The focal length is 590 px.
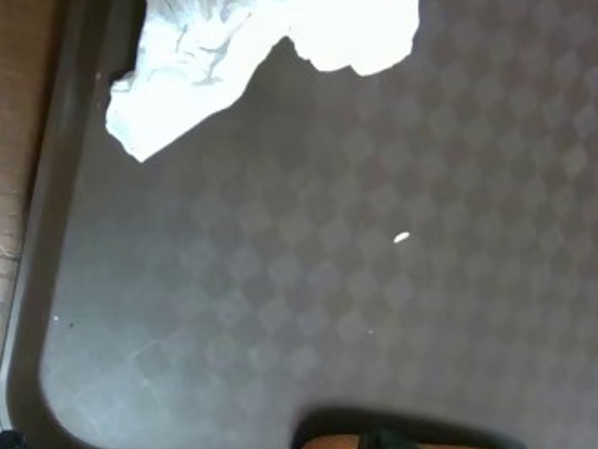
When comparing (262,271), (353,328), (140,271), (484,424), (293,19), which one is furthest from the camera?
(484,424)

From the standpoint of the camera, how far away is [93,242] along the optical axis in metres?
0.201

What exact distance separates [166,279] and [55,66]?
0.276 ft

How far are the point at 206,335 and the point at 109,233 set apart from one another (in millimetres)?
55

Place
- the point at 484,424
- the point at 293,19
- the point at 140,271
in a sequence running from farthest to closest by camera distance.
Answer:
1. the point at 484,424
2. the point at 140,271
3. the point at 293,19

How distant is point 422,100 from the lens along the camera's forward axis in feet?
0.818

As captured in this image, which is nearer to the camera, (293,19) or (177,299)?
(293,19)

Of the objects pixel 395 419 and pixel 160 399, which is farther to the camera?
pixel 395 419

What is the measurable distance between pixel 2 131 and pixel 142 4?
64mm

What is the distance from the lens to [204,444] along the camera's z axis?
0.231m

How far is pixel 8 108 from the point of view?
185 millimetres

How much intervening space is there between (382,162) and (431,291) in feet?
0.201

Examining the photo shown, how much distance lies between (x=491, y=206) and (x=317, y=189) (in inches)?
3.26

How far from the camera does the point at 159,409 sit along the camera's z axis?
22.1 centimetres

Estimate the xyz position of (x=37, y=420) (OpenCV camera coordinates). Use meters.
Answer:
(-0.095, 0.072, 0.200)

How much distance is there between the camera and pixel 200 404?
0.228 metres

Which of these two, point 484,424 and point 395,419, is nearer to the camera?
point 395,419

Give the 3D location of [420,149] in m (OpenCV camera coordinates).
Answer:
(0.047, -0.030, 0.252)

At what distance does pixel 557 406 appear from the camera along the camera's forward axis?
30.6 cm

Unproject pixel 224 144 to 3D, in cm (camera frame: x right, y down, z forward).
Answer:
(-2.8, -2.9, 21.7)

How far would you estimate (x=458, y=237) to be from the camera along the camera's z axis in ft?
0.874

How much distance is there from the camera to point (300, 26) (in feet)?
0.622

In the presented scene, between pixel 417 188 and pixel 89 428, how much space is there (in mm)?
161
